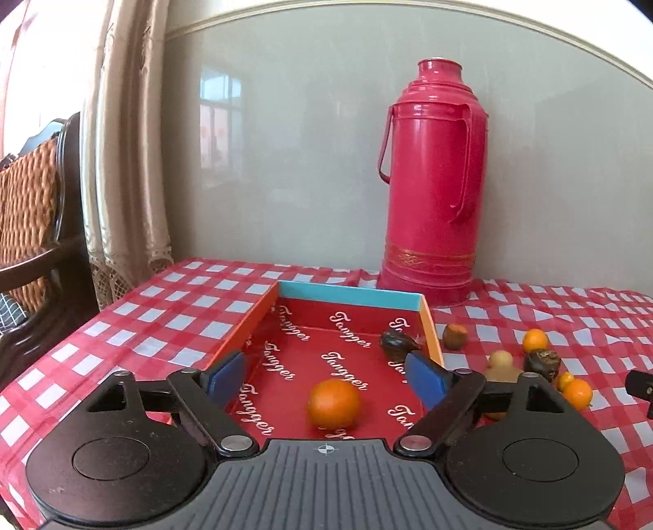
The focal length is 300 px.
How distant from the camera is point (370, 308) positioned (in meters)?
0.342

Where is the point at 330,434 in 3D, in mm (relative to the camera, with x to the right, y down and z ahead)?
(3, 119, 216)

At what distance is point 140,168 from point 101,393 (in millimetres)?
608

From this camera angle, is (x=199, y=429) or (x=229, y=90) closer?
(x=199, y=429)

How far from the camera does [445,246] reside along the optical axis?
1.286 ft

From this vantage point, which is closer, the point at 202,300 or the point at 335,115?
the point at 202,300

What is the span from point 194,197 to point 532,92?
731mm

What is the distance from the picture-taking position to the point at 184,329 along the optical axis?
1.136ft

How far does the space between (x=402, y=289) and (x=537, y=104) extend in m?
0.454

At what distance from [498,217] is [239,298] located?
0.478 m

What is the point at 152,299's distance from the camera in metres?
0.420

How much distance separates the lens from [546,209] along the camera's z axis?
471 millimetres

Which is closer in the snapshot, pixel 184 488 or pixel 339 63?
pixel 184 488

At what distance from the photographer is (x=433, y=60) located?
1.093 ft

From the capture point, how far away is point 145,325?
349 mm

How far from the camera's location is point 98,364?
10.36 inches

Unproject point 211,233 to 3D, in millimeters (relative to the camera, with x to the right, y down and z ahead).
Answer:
(-251, -103, 627)
